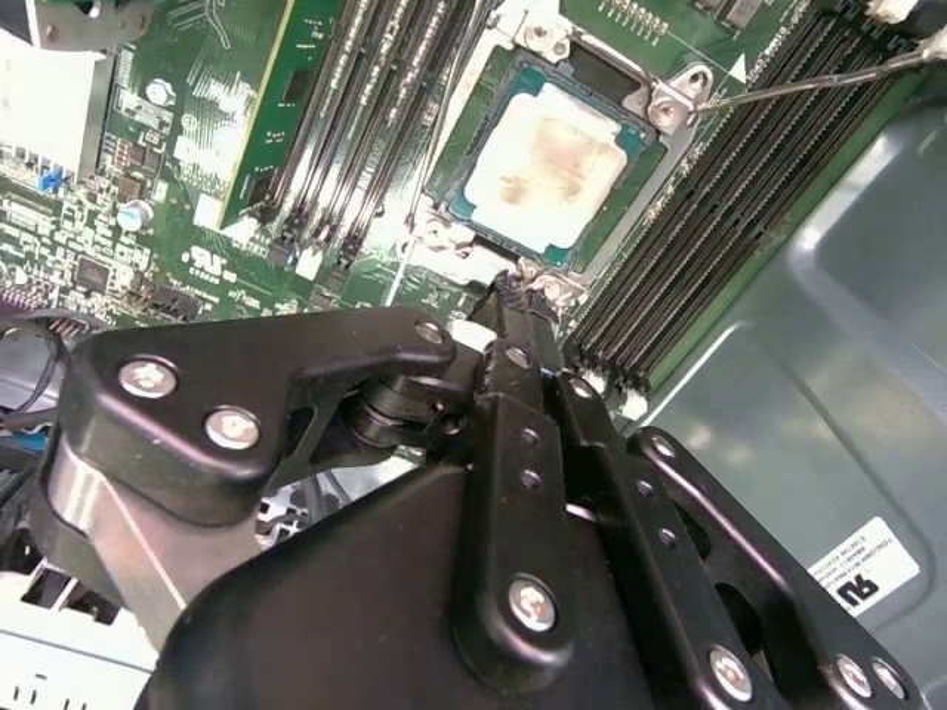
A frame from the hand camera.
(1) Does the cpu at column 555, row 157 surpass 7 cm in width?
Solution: no
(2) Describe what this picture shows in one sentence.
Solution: A black robotic gripper reaches over a green computer circuit board with an exposed processor in its socket and rows of long black memory slots.
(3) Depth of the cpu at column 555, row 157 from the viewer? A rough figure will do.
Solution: 19 cm
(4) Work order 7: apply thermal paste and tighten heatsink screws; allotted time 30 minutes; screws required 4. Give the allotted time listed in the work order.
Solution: 30 minutes
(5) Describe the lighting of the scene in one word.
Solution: Bright
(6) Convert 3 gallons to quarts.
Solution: 12 quarts
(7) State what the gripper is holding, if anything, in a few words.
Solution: Nothing clearly visible; tips near socket frame
